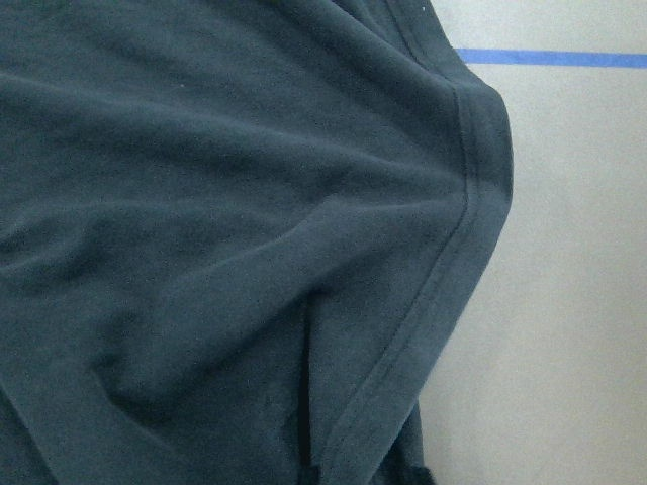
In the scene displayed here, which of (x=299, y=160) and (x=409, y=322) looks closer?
(x=409, y=322)

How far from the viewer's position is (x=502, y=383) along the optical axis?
0.223 meters

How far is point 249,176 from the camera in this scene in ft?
0.780

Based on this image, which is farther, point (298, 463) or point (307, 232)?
point (307, 232)

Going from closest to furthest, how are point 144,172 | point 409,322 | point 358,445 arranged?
point 358,445, point 409,322, point 144,172

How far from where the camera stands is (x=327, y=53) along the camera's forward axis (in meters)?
0.258

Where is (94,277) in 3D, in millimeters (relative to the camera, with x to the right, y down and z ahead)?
(-107, 17, 218)

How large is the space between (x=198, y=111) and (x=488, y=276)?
176mm

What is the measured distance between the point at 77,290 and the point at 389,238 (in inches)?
5.78

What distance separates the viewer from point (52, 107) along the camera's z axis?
0.804ft

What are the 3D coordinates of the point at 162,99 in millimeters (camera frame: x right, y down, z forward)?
(-88, -77, 253)

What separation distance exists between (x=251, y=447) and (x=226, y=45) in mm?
209

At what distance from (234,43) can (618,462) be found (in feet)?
0.944

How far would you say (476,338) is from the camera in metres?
0.229

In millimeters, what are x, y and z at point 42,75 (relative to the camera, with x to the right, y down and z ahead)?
(-153, -90, 254)

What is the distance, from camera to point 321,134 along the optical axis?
247 mm

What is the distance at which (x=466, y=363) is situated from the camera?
22.5 cm

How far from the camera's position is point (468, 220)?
0.229 m

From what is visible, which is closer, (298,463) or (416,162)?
(298,463)

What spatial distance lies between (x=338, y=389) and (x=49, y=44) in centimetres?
24.4

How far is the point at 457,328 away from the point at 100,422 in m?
0.164

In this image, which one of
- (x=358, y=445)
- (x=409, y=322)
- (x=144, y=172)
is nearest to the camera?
(x=358, y=445)

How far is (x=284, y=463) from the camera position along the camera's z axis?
19.5cm
